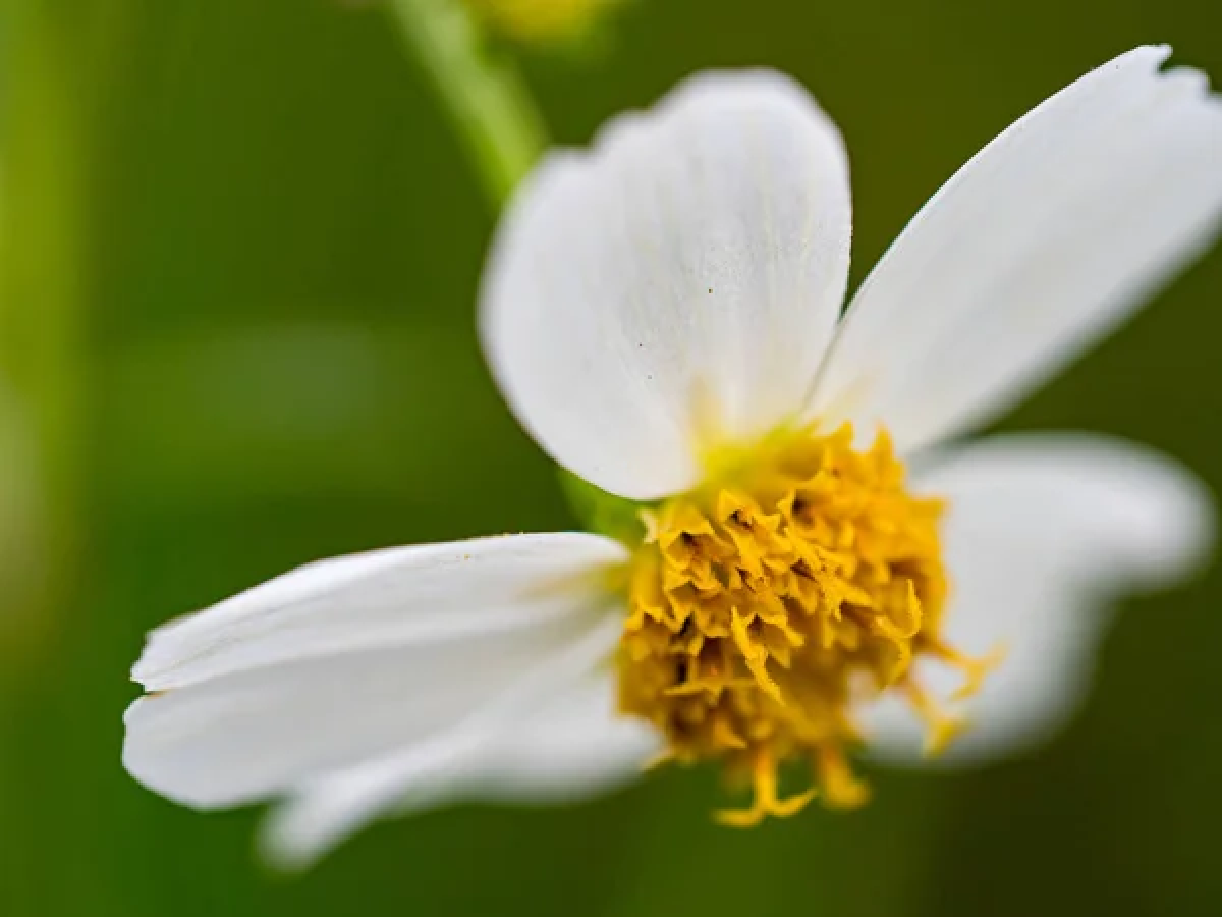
Operator: Looking at this photo, what's the depth of the white petal @ (361, 673)?
Robot: ~6.5 cm
Operator: what depth is the surface at (664, 217) at
Robot: ~6.1 cm
Operator: Which is the far one, the surface at (681, 119) or the surface at (365, 424)?
Robot: The surface at (365, 424)
Operator: How far back from the lens is the surface at (284, 716)?
Robot: ~6.5 cm
Operator: How far would I have to move to get from the surface at (681, 119) to the white petal @ (361, 673) in a straight line?
Robot: ~1.5 cm
